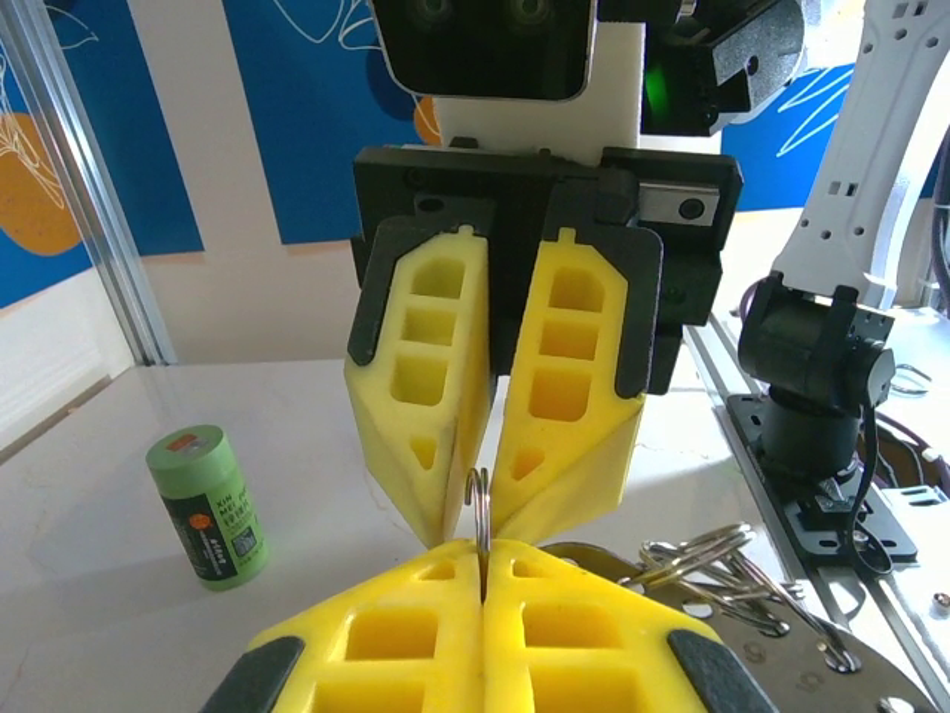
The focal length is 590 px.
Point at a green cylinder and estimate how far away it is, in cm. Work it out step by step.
Position in the image: (208, 504)
Edges: (178, 430), (241, 582)
Size in pixels = √((241 - 178)² + (582 - 430)²) = 165 px
Real size ≈ 11.4 cm
Depth = focal length × real size / size in pixels = 590 × 11.4 / 165 = 40.8 cm
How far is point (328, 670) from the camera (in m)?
0.060
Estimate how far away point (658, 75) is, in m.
0.214
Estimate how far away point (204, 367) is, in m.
0.744
